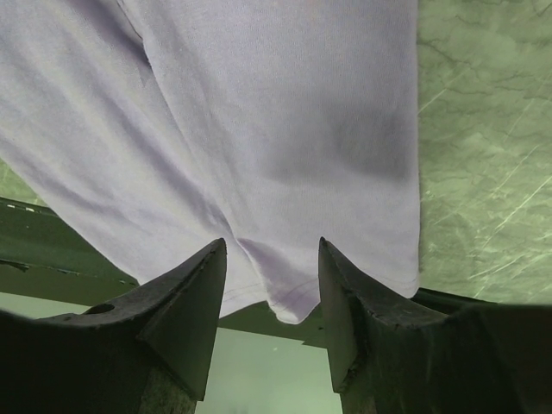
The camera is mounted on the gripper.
**Sideways distance, fingertips to the cloth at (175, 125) (centimetres)? Return JSON. Count right as positive.**
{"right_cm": -4.9}

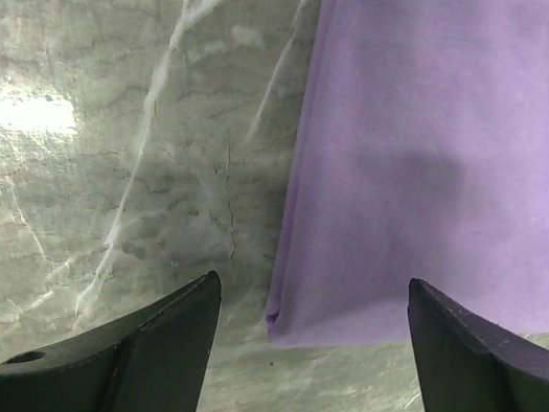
**Sideways distance, fingertips to the smooth lavender cloth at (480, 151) (centimetres)? Return JSON. Positive means right.**
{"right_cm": 6.2}

